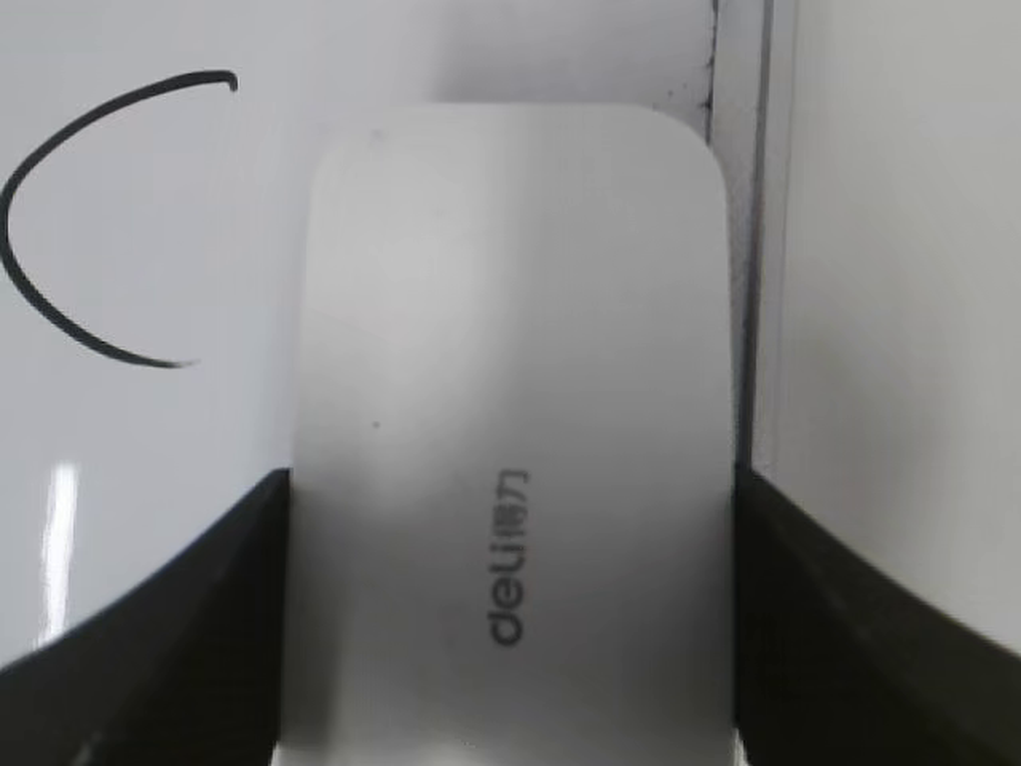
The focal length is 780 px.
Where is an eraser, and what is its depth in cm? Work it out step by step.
Pixel: (511, 398)
Endpoints: (295, 434), (733, 434)
Span in the image = 733 - 295 = 438 px
True span ≈ 5.8 cm
Depth = focal length × true span / span in the image = 780 × 5.8 / 438 = 10.3 cm
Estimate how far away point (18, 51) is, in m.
0.207
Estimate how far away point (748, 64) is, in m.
0.191
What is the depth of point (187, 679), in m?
0.073
